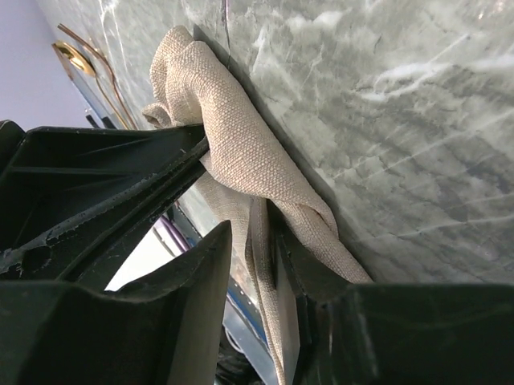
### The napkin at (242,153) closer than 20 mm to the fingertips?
no

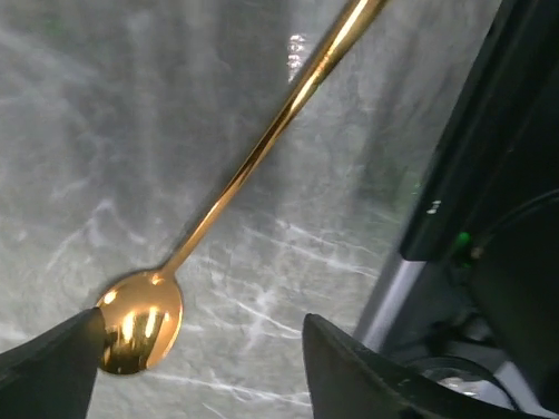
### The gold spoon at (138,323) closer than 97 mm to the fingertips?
yes

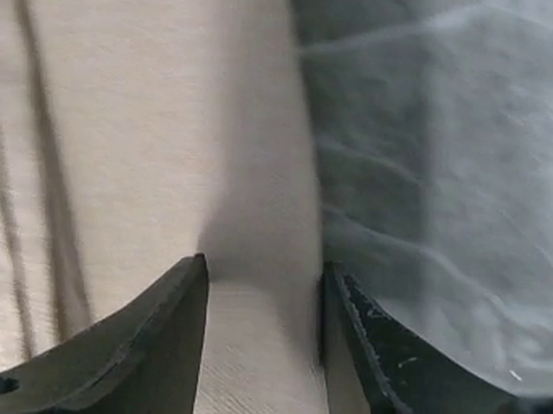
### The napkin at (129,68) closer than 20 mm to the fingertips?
no

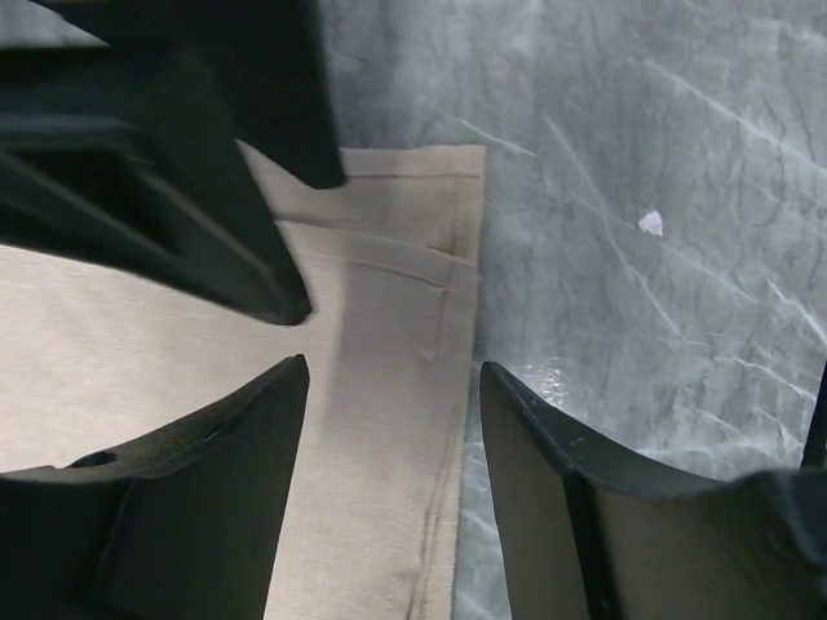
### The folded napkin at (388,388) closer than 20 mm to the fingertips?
no

